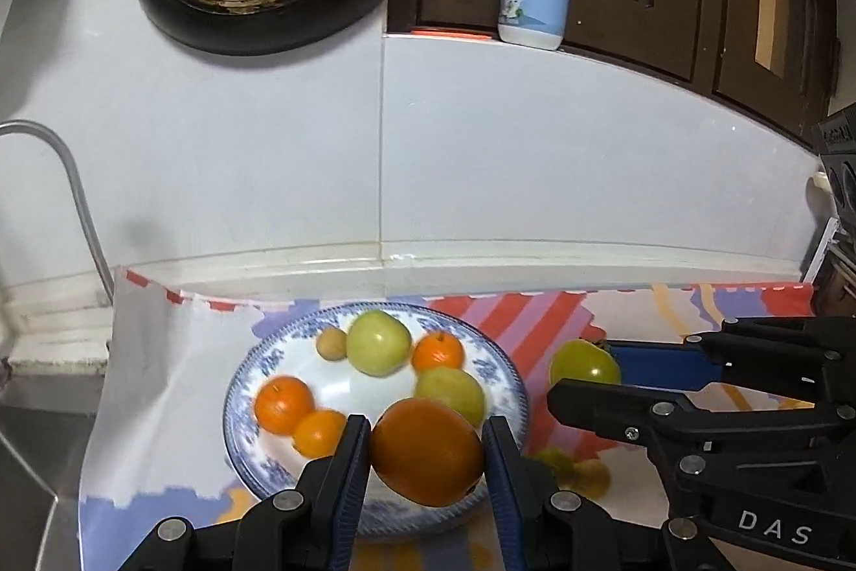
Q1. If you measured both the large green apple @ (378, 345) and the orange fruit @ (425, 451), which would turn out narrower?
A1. The orange fruit

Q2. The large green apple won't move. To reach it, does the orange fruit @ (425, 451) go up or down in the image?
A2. Up

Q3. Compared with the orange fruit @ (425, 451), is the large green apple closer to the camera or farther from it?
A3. Farther

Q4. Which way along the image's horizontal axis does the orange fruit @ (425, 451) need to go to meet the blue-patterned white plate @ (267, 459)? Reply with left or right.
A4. Left

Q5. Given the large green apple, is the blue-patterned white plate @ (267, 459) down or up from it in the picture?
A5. Down

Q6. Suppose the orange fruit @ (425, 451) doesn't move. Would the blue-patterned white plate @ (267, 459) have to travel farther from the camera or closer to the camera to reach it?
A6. Closer

